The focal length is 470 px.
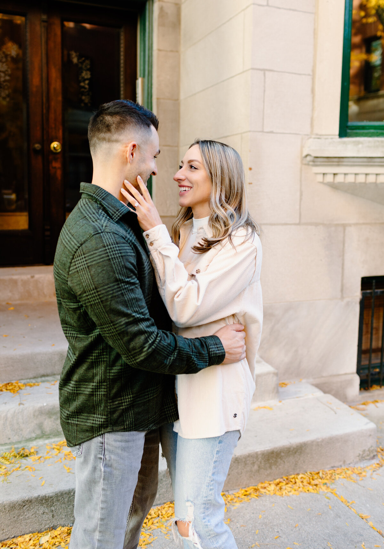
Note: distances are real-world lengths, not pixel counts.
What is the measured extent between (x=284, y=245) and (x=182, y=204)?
207cm

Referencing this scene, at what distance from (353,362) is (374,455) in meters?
1.14

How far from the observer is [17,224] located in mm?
5258

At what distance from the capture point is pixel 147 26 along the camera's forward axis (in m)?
4.93

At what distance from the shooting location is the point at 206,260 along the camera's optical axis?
195 cm

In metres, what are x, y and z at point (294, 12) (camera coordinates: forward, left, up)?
(3.82, -0.84, 2.13)

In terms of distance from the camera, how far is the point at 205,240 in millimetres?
1982

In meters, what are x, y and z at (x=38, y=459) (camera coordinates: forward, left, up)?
(2.90, 0.95, -1.14)

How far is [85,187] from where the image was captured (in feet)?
5.76

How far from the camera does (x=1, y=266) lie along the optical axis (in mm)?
5121

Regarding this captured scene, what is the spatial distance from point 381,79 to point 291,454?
3523 mm

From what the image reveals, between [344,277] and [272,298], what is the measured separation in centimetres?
77

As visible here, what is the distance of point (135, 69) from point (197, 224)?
3.83m

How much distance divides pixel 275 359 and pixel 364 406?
3.45 feet

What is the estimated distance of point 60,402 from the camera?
1.82 meters

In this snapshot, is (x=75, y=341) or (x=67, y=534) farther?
(x=67, y=534)

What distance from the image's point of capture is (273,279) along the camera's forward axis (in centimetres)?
407

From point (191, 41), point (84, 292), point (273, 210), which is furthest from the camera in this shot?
point (191, 41)

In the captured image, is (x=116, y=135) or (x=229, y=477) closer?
(x=116, y=135)

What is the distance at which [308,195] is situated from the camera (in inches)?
161

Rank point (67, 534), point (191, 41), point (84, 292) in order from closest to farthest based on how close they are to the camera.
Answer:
point (84, 292), point (67, 534), point (191, 41)

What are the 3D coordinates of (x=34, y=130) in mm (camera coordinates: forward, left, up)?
(5164, 1728, 1579)

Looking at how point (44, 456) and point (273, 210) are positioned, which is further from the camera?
point (273, 210)
